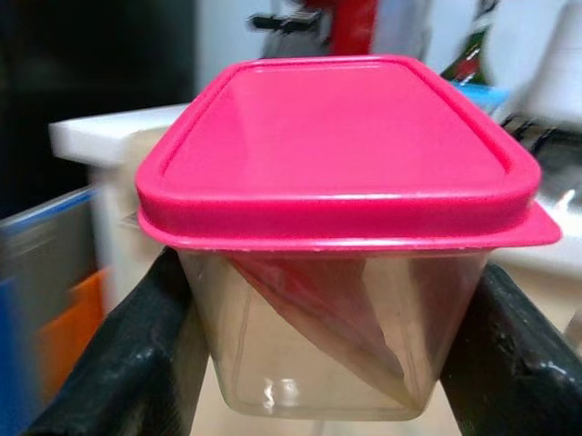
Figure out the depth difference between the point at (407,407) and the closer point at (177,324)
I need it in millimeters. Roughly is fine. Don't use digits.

twenty-six millimetres

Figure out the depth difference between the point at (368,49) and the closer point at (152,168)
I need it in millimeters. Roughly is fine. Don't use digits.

five hundred thirteen millimetres

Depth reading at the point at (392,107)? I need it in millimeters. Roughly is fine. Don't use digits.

eighty-five millimetres

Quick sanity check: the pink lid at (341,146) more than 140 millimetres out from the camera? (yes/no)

no

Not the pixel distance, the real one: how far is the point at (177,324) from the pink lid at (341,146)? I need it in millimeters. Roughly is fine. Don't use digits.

forty-three millimetres

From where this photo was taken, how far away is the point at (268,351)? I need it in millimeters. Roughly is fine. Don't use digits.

eighty-three millimetres

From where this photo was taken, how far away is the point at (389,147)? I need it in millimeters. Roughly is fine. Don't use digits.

sixty-eight millimetres

